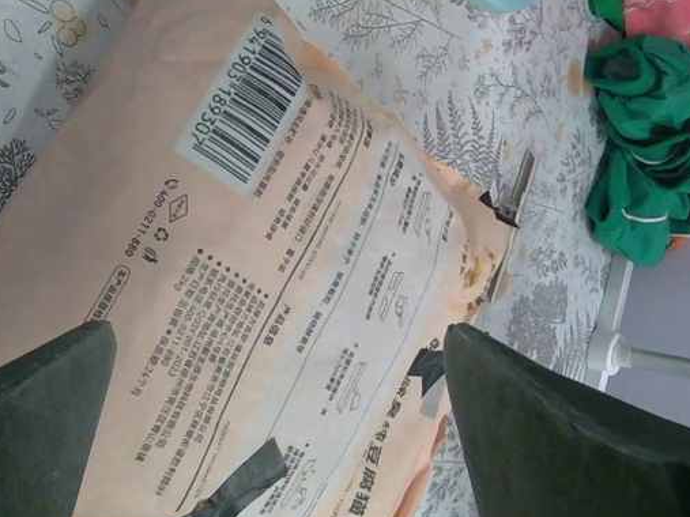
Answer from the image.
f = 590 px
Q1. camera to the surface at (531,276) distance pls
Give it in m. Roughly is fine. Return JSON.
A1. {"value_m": 0.61}

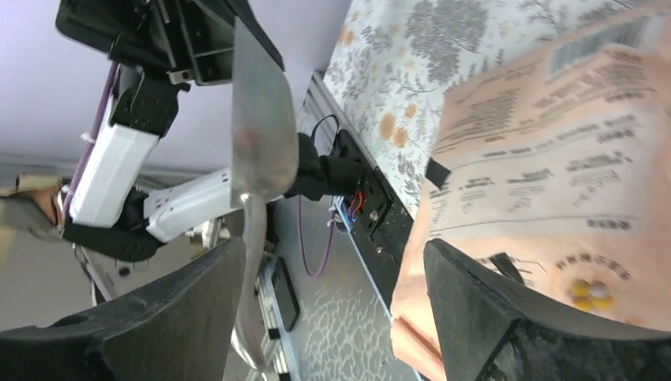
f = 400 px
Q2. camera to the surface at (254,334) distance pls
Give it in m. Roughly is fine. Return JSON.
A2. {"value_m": 0.20}

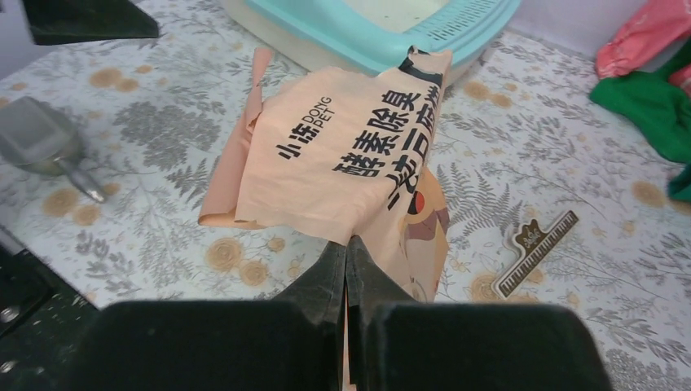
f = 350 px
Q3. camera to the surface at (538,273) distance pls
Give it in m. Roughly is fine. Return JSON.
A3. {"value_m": 0.39}

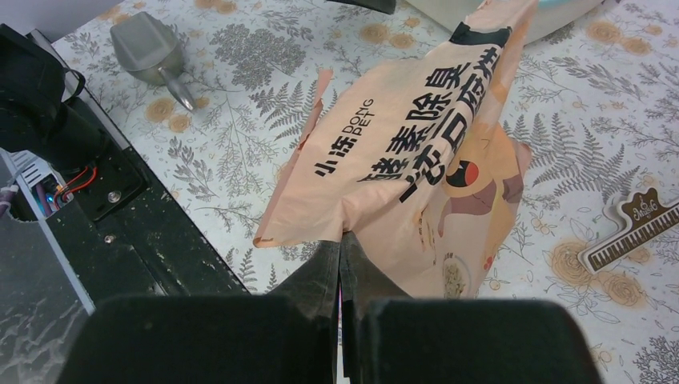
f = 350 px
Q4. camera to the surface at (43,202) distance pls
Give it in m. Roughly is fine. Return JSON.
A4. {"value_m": 0.40}

